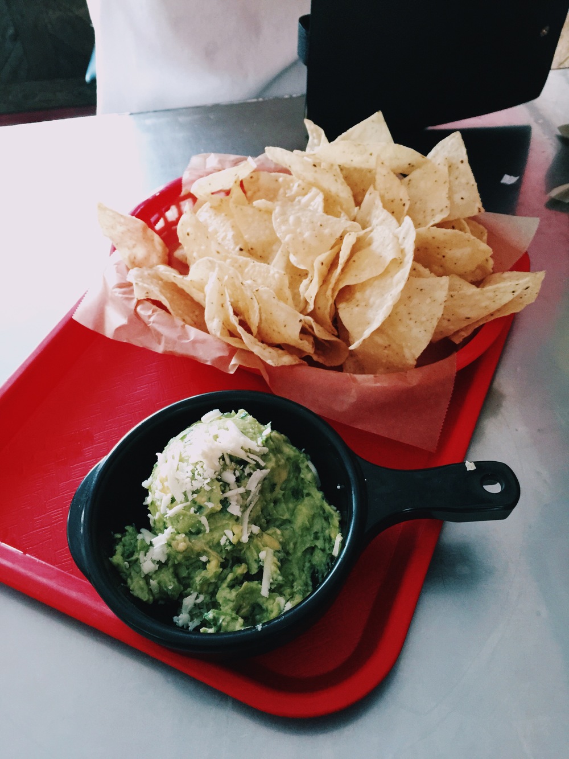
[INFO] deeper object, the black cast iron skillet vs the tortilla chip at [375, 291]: The tortilla chip.
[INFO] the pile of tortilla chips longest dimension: 244 mm.
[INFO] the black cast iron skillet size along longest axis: 210 mm.
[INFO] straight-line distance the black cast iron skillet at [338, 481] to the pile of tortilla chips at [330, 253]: 136 mm.
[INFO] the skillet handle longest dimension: 70 mm.
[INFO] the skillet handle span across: 23 mm.
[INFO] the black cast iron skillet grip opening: 116 mm.
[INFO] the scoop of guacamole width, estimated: 95 mm.
